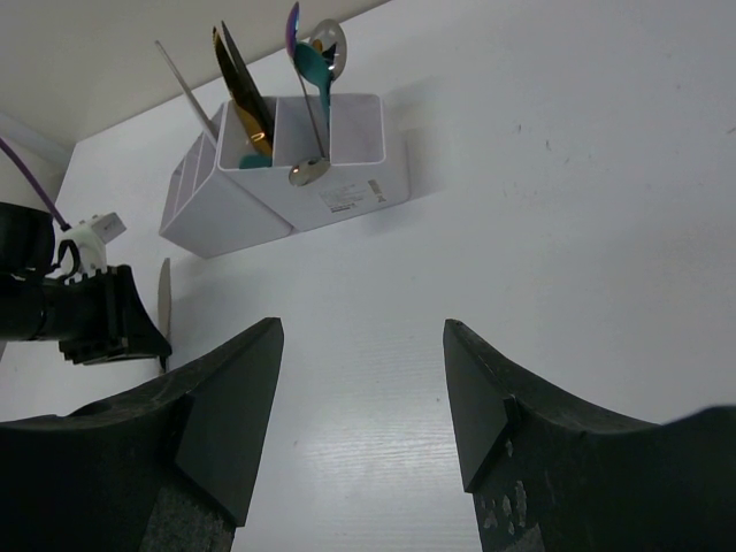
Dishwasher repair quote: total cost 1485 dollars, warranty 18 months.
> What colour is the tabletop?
White
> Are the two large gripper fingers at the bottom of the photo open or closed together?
They are open, with a gap between them.
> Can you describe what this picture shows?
A robot's dark gripper fingers point towards white compartmented containers holding colourful cutlery on a table, with another black gripper at the left.
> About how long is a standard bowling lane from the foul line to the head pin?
It is 60 feet, or about 18.3 metres, long.
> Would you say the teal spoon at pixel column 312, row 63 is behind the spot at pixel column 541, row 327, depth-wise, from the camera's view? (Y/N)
Y
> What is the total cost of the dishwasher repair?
1485 dollars
